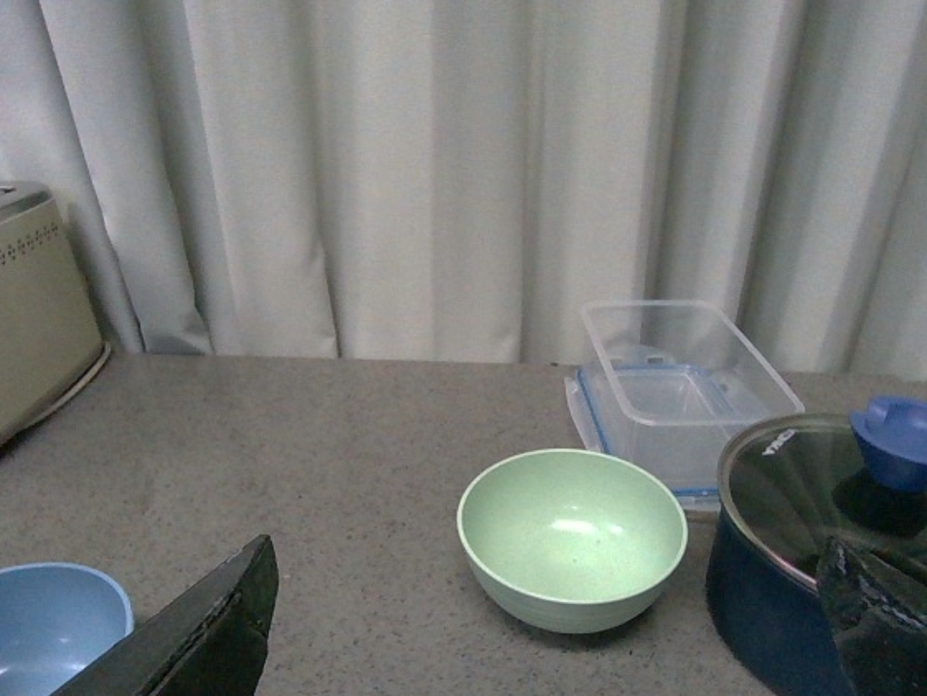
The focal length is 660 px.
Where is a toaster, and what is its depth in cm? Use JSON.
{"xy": [30, 347], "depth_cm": 58.4}
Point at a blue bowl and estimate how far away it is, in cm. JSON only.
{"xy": [30, 622], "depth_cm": 36.6}
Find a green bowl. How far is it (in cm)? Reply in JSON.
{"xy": [573, 536], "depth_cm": 44.9}
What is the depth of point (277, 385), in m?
0.663
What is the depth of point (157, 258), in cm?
63.4
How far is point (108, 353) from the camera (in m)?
0.712
